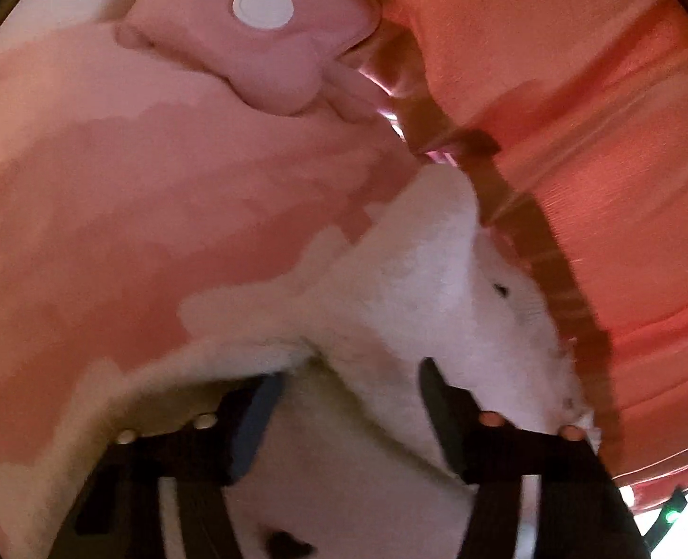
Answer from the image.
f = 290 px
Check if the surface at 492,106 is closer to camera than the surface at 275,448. no
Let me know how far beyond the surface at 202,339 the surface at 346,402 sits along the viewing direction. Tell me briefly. Approximately 2.3 cm.
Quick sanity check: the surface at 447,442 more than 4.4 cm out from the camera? yes
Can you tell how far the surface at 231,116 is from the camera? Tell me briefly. Approximately 15.4 cm.
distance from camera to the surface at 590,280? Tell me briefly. 27.4 cm from the camera.
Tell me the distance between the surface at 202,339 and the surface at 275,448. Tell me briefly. About 4.7 cm apart.
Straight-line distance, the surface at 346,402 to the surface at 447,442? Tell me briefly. 4.8 cm or so.
